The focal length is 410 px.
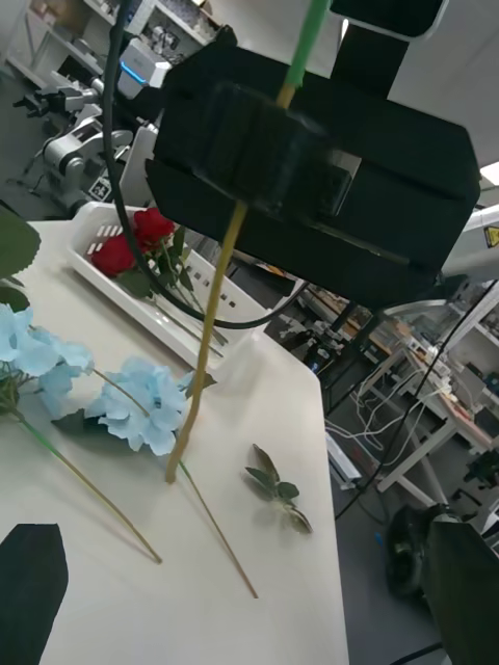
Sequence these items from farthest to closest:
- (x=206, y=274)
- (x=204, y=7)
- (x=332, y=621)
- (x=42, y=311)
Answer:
1. (x=204, y=7)
2. (x=206, y=274)
3. (x=42, y=311)
4. (x=332, y=621)

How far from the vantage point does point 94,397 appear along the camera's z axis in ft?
1.609

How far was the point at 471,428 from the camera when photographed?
2.560 meters

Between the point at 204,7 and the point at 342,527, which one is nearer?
the point at 342,527

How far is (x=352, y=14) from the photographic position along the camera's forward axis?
14.4 centimetres

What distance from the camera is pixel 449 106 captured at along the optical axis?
3.575 metres

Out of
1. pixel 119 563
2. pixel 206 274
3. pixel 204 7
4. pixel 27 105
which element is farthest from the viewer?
pixel 204 7

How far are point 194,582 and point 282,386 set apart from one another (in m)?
0.575

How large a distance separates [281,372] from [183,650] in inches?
27.88

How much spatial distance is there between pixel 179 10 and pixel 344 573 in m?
5.587

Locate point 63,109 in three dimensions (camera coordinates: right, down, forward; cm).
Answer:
(-93.7, -114.4, 206.3)

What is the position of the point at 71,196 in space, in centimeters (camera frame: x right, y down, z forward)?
(-97.3, -75.4, 224.1)

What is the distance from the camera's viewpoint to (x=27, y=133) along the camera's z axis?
11.878ft

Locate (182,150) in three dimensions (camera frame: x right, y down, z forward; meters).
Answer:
(-0.024, -0.069, 0.153)

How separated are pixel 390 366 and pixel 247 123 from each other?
161.53 inches

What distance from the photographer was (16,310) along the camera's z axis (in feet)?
1.443

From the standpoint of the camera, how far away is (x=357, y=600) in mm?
1770

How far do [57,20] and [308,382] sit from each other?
5.659m

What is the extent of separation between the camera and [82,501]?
0.371 m

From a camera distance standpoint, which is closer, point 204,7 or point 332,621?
point 332,621

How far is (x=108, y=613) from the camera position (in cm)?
31.0

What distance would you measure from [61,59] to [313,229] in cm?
599.4

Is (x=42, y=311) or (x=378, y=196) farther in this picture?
(x=42, y=311)
